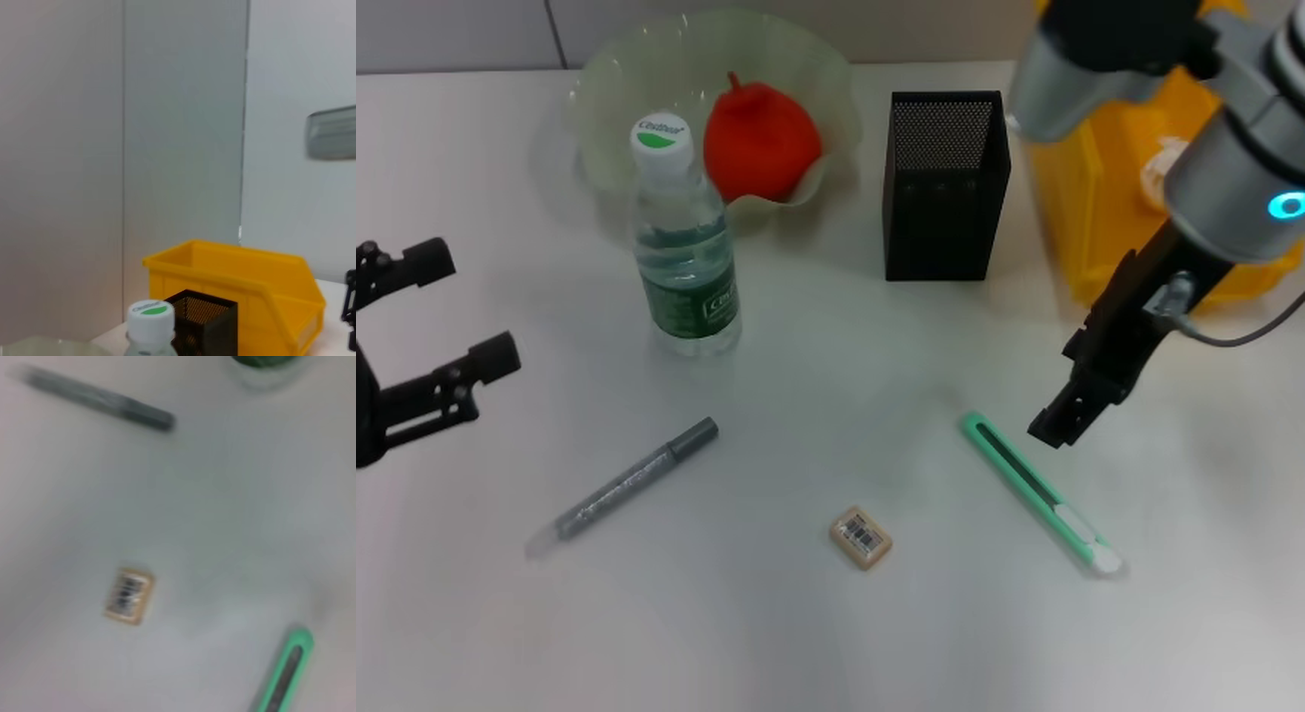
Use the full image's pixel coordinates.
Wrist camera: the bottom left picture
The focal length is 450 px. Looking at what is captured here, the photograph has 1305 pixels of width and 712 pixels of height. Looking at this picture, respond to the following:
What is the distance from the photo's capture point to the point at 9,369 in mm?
335

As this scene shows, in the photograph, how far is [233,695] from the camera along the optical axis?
0.26 meters

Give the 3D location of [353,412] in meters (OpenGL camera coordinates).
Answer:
(0.115, 0.080, -0.291)

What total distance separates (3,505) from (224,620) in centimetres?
16.7

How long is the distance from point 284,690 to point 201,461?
0.15 m

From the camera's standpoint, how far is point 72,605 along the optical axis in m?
0.29

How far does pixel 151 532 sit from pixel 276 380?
0.13m

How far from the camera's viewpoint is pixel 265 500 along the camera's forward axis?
286 millimetres

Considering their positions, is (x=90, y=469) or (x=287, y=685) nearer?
(x=287, y=685)

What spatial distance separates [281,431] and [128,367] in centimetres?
11.8

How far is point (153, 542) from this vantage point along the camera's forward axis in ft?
0.95

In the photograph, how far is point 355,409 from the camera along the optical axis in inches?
11.46

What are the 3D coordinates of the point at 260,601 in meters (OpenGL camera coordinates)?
(0.050, -0.041, -0.272)

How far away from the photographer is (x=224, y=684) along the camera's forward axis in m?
0.27

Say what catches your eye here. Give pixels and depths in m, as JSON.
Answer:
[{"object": "art knife", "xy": [283, 676], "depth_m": 0.258}]

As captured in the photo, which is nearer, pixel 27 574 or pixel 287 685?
pixel 287 685

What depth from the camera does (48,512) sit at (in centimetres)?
30.5
